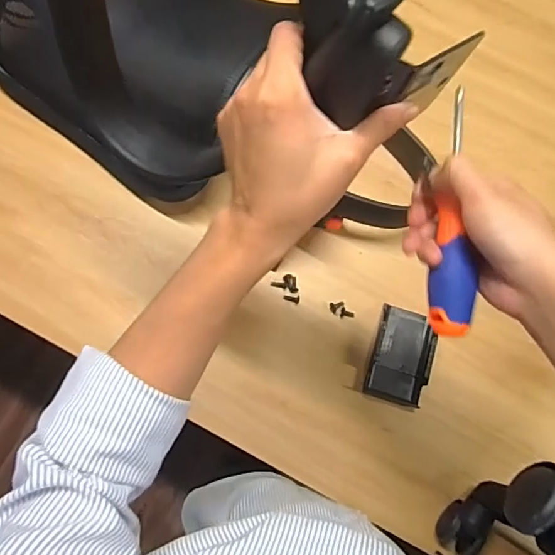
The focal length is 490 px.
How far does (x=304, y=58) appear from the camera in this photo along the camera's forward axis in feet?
0.91

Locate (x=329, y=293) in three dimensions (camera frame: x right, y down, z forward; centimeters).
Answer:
(7.5, 2.3, 70.9)

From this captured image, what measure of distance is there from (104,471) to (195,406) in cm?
32.3

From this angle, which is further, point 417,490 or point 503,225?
point 417,490

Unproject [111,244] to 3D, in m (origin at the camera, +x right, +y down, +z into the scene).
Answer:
(-0.237, -0.047, 0.701)

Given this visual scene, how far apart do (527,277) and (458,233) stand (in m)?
0.06

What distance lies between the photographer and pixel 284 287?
0.70 m

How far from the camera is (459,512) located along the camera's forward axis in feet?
1.99

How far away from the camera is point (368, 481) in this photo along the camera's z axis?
660mm

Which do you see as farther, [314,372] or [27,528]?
[314,372]

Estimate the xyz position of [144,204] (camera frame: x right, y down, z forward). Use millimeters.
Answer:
(-194, -105, 716)

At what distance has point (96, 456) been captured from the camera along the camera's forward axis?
325 millimetres

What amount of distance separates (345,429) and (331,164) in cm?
48.1

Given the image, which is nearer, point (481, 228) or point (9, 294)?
point (481, 228)

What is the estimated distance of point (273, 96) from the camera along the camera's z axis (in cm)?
26.8

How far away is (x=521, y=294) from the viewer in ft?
1.02

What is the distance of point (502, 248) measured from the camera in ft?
1.01

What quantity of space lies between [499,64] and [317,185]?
28.09 inches

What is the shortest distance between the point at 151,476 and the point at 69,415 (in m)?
0.08

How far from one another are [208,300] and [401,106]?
16.9cm

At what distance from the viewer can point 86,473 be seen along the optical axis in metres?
0.32
